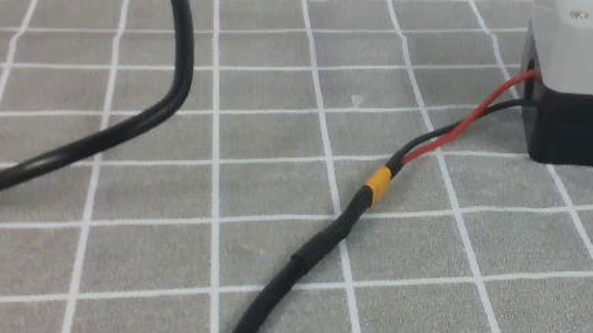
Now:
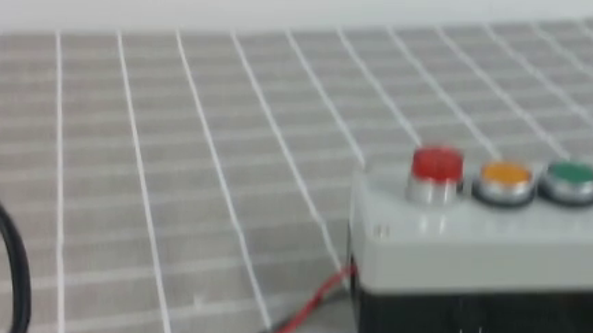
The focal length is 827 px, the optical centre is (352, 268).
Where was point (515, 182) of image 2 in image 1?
out of view
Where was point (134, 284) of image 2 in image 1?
[290, 77]
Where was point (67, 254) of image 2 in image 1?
[223, 44]
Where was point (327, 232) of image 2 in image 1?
[498, 45]
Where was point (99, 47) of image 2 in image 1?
out of view
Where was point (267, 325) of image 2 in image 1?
[430, 130]
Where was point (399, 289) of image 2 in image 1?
[588, 95]
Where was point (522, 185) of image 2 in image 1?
out of view
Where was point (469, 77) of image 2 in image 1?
out of view
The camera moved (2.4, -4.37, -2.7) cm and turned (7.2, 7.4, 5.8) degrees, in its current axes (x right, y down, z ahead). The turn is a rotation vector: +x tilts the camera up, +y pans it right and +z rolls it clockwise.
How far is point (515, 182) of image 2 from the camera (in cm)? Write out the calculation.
Same point in image 1: out of view, so can't triangulate
Estimated depth ≈ 38.5 cm
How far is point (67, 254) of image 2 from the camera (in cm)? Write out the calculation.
Same point in image 1: (223, 44)
Lens distortion: small
Corrected for the turn = (223, 44) rotated by (-7.2, -7.4, -5.8) degrees = (98, 167)
Parallax in y = 167 − 254 = -87 px
Pixels from centre = 167 − 268 = -101 px
Depth = (focal length × move down − pixels from centre × move ahead) ÷ parallax = (827 × (-4.37) − (-101) × (-2.7)) ÷ (-87) = (-3613.99 − 272.7) ÷ (-87) = -3886.69 ÷ (-87) = 44.7 cm
